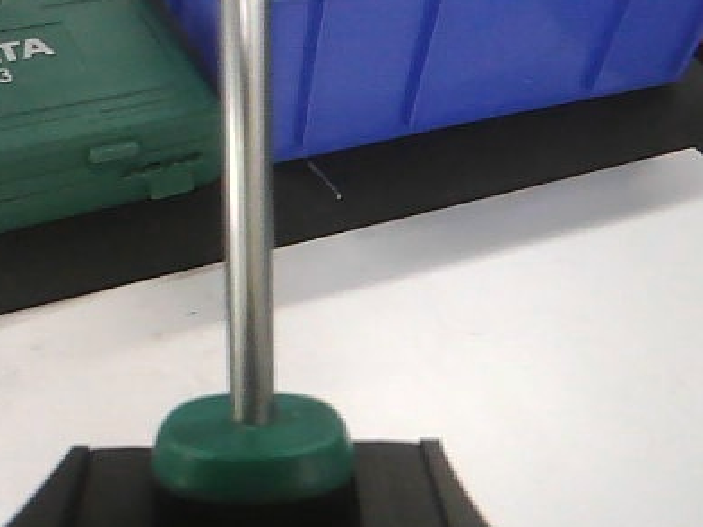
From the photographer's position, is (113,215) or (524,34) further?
(524,34)

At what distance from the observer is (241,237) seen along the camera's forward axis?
111 mm

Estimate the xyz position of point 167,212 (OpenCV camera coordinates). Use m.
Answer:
(-0.143, -0.040, 0.680)

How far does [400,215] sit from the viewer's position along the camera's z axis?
0.763 m

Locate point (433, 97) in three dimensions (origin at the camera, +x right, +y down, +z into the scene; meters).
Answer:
(0.068, -0.139, 0.756)

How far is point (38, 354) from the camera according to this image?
23.77 inches

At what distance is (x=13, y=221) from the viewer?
62.1 cm

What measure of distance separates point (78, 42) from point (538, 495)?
0.481m

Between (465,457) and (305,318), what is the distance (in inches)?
6.16

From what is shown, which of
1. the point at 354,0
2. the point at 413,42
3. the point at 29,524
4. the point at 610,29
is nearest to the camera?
the point at 29,524

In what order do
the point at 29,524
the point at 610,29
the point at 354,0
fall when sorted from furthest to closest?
the point at 610,29 > the point at 354,0 > the point at 29,524

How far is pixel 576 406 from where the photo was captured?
2.111 feet

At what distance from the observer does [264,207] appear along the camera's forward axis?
0.113 meters

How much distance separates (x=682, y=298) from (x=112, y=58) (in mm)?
490

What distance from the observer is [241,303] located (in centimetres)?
10.5

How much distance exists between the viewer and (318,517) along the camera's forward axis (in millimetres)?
95

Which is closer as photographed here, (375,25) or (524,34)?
(375,25)

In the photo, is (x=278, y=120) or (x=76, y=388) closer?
(x=76, y=388)

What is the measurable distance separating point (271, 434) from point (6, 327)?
56.9 cm

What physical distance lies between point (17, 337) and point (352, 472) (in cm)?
56.5

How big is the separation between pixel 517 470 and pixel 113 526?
1.755 ft

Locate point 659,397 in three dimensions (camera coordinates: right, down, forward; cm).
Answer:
(21.7, 9.6, 66.0)

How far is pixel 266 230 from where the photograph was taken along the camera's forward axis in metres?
0.112
